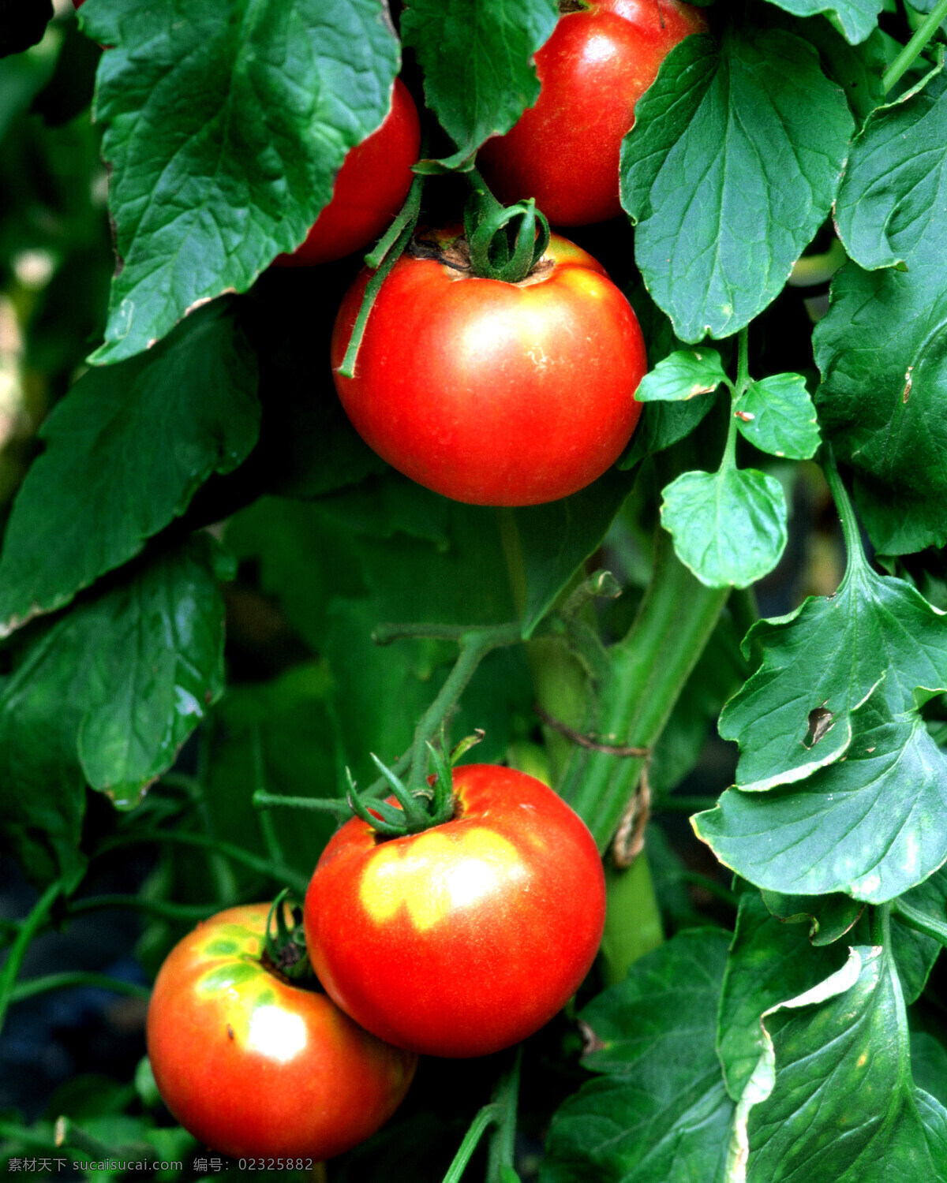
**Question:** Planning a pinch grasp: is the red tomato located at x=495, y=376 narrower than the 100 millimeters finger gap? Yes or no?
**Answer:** yes

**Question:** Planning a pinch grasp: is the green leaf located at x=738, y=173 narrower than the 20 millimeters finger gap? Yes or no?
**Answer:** no

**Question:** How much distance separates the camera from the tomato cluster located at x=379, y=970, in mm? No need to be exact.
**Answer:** 383

